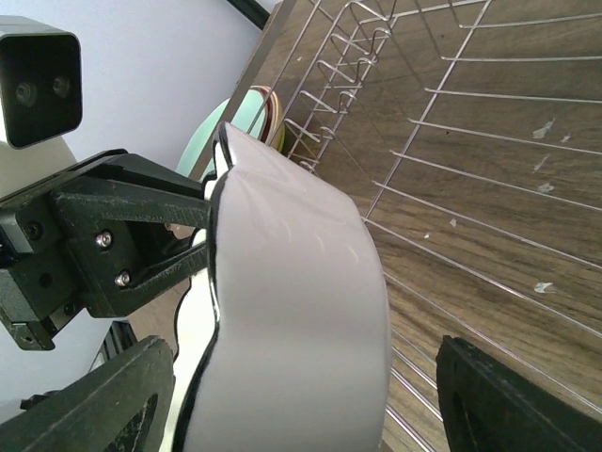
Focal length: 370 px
Give an estimate of the distance between point column 50, row 293 and the dish at column 292, row 321. [millimetres] Return JSON. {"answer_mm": 137}
Identify whichever of point column 543, row 185 and the dish at column 292, row 321 lies farther from the camera. Return JSON. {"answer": "point column 543, row 185"}
Please compare point column 93, row 30 and point column 285, row 311 and say which is nearer to the camera. Return JSON. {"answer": "point column 285, row 311"}
quick check: point column 50, row 293 or point column 284, row 261 closer to cam? Return JSON. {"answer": "point column 284, row 261"}
How far does the camera sit from point column 367, row 245? [millimetres] Return JSON. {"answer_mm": 95}
Estimate depth: point column 77, row 155. [millimetres] Return JSON. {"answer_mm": 673}
So how far is point column 285, row 311 from point column 367, row 245? [millimetres] Return JSON. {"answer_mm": 36}
